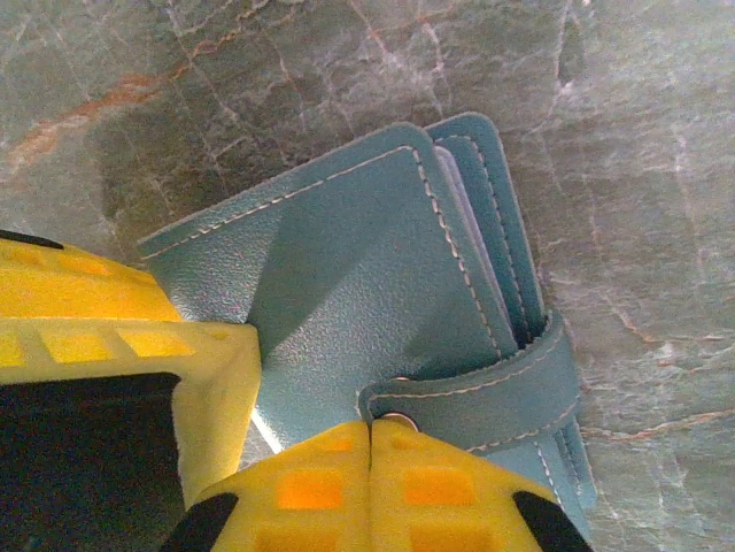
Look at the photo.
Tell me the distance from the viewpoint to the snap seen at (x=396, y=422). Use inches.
roughly 3.5 inches
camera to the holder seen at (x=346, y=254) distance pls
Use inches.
roughly 3.3 inches
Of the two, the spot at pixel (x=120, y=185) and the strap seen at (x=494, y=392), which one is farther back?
the spot at pixel (x=120, y=185)
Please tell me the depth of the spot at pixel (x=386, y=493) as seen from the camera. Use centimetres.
roughly 6.3 centimetres
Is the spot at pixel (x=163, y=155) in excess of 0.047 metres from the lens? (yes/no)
yes
